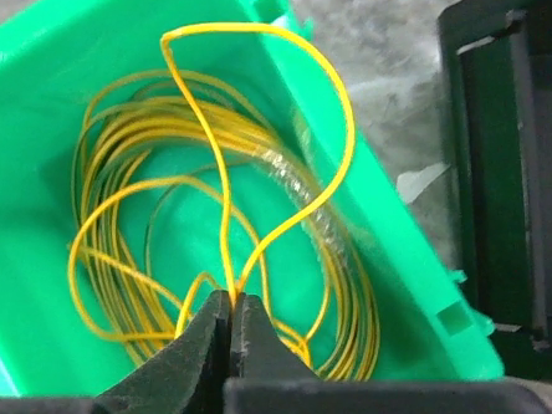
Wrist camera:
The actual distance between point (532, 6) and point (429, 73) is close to 0.053 m.
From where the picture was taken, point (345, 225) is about 0.188 m away.
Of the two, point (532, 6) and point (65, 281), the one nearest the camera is point (532, 6).
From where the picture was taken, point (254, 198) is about 0.209 m away.
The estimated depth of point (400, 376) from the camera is 0.193 m.
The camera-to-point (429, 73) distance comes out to 0.212 m.
